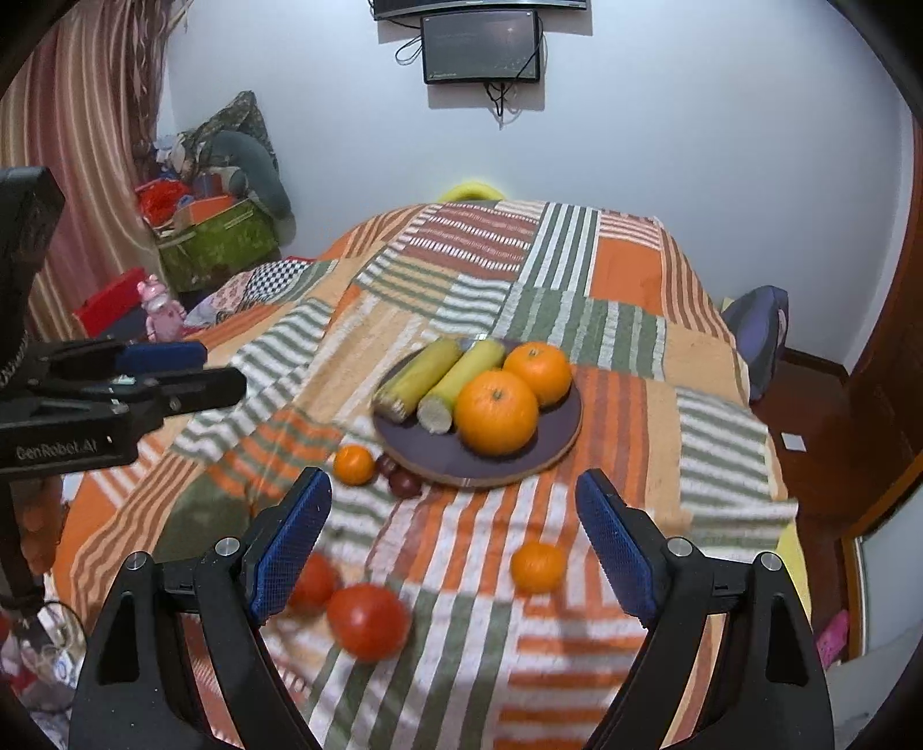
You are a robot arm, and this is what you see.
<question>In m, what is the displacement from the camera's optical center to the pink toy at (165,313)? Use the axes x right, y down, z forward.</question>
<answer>(-0.796, -0.192, 0.741)</answer>
